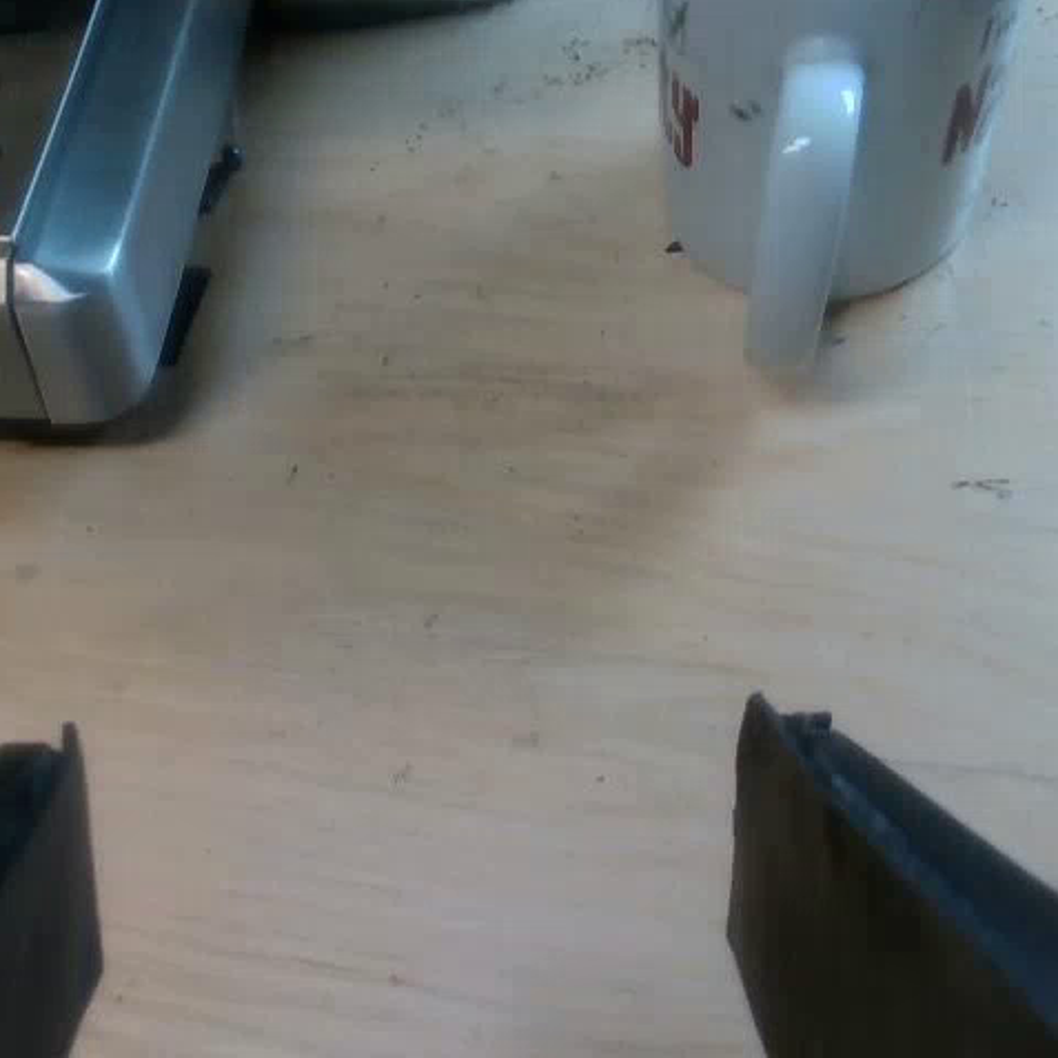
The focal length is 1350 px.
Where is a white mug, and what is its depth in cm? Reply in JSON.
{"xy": [832, 138], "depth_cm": 27.2}
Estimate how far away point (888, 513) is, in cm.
31.1
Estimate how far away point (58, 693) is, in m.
0.326
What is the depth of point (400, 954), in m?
0.279
